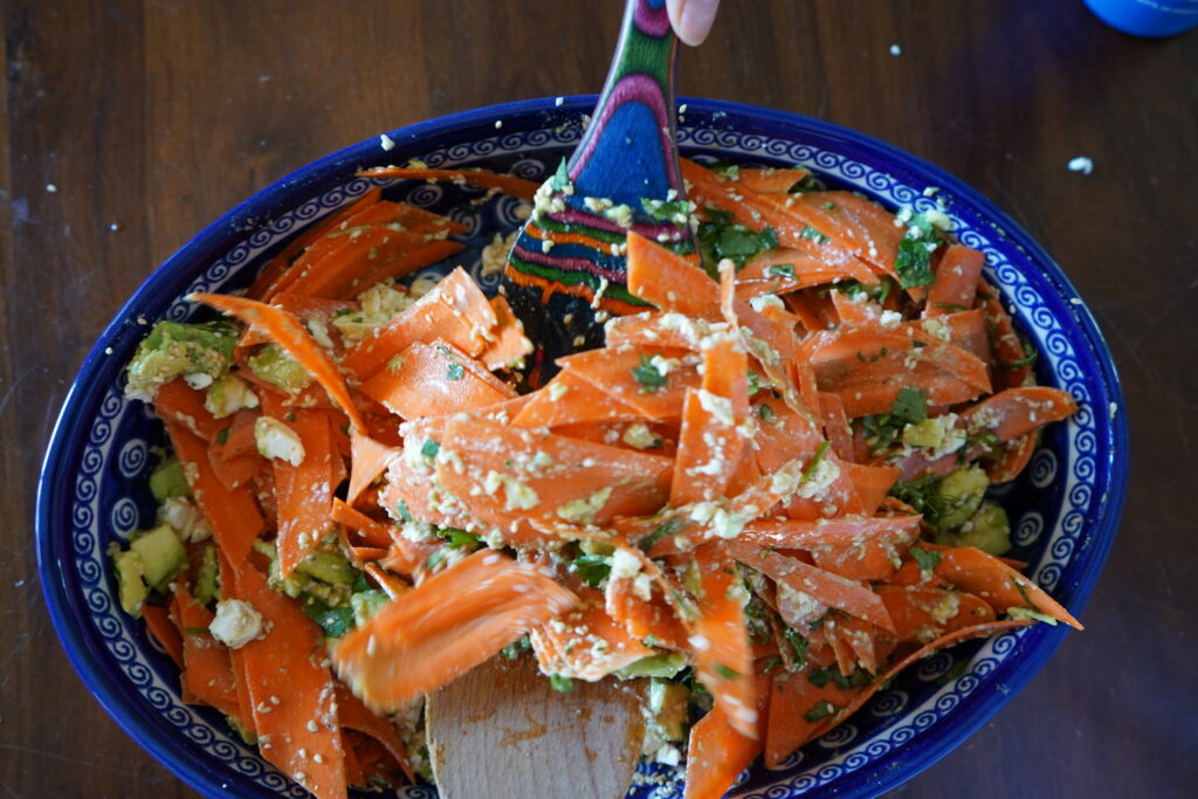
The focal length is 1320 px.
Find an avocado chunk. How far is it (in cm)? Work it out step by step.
Pixel: (181, 356)
Edge pixels: (128, 376), (238, 333)
Size in the image = sqrt((238 - 128)^2 + (376 - 333)^2) = 118 px
True size: about 3.4 cm
Distance = focal length * true size / size in the image = 1320 * 3.4 / 118 = 38.0 cm
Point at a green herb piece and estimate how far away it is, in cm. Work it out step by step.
Pixel: (916, 253)
Edge pixels: (910, 288), (924, 215)
Size in the image = sqrt((924 - 910)^2 + (288 - 215)^2) = 74 px
True size: about 2.3 cm
Distance = focal length * true size / size in the image = 1320 * 2.3 / 74 = 41.0 cm
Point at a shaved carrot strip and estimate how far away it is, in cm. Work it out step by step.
Pixel: (446, 628)
Edge pixels: (343, 679), (549, 578)
Size in the image = sqrt((549 - 343)^2 + (679 - 578)^2) = 229 px
True size: about 6.0 cm
Distance = focal length * true size / size in the image = 1320 * 6.0 / 229 = 34.6 cm
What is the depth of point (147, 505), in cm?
40.4
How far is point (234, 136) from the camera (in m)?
0.436
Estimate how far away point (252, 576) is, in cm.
39.4
